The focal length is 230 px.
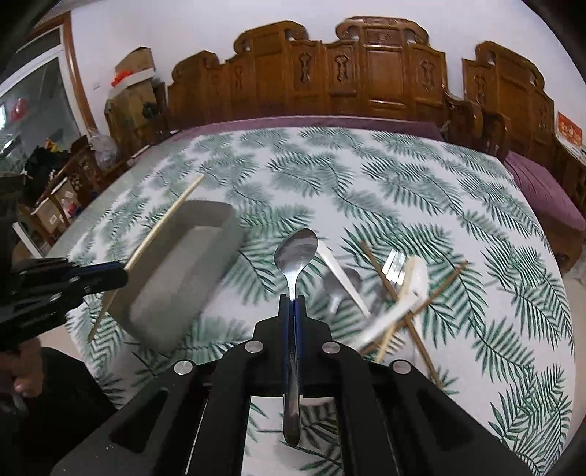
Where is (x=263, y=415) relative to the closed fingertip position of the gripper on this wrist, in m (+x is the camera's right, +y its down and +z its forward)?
(-0.026, 0.116, 0.032)

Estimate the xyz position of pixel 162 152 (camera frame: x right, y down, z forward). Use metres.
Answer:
(-0.557, -0.405, 0.793)

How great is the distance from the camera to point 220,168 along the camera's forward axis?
0.522m

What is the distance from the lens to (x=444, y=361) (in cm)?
16.3

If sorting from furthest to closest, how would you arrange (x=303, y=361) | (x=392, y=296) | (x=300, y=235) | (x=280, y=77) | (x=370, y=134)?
(x=280, y=77) > (x=370, y=134) > (x=392, y=296) > (x=300, y=235) > (x=303, y=361)

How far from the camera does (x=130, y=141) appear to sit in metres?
1.378

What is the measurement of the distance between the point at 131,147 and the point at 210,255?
6.221 ft

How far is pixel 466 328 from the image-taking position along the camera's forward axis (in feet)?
0.586

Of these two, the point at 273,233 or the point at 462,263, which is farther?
the point at 273,233

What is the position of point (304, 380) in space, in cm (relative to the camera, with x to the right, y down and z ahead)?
(0.5, 4.6, 6.8)

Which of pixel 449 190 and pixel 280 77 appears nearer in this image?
pixel 449 190

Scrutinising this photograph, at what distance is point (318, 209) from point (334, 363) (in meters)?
0.292

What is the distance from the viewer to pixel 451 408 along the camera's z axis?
0.041m

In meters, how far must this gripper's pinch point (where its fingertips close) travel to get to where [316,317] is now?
0.107

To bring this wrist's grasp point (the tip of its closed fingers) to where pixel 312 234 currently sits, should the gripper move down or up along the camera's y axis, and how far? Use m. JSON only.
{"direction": "up", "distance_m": 0.044}

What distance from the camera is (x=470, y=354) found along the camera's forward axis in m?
0.158

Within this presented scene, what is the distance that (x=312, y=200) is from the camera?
36.4 cm

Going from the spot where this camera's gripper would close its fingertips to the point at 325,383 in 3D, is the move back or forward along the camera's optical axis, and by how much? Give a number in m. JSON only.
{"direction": "back", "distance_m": 0.063}

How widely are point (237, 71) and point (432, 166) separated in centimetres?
146.1

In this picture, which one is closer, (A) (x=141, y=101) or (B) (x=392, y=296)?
(B) (x=392, y=296)

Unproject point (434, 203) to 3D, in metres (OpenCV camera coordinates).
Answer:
(0.241, -0.075, 0.323)

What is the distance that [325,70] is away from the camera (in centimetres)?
99.8

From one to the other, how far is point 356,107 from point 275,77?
55.1 cm

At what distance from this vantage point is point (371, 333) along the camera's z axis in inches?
7.13

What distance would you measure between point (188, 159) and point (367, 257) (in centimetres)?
63.4

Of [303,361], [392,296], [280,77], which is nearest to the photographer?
[303,361]

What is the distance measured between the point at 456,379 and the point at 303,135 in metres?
0.649
